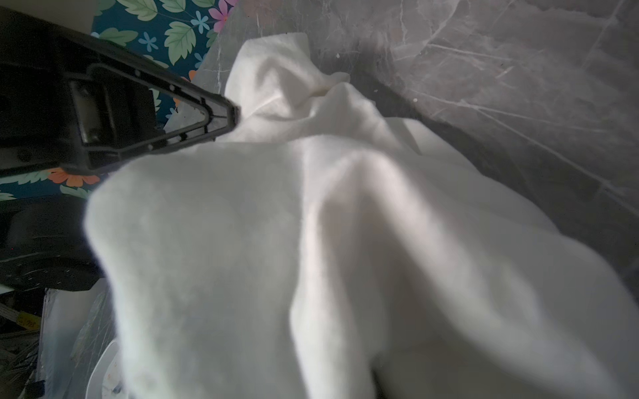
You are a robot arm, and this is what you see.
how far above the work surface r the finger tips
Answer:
The fingertips are 83 millimetres off the work surface.
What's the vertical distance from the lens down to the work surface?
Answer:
The lens's height over the work surface is 172 millimetres.
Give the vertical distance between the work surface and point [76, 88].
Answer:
Measured up from the work surface, point [76, 88] is at 154 millimetres.
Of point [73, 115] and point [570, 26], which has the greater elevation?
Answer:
The one that's higher is point [73, 115].
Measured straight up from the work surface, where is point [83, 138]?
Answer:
Relative to the work surface, the height of point [83, 138] is 146 millimetres.
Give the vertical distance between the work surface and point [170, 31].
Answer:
Measured up from the work surface, point [170, 31] is at 35 millimetres.
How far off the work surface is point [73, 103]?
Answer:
Measured up from the work surface, point [73, 103] is at 154 millimetres.
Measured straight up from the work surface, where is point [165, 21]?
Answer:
Relative to the work surface, the height of point [165, 21] is 48 millimetres.
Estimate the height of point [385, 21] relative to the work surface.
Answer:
Relative to the work surface, the height of point [385, 21] is 0 millimetres.
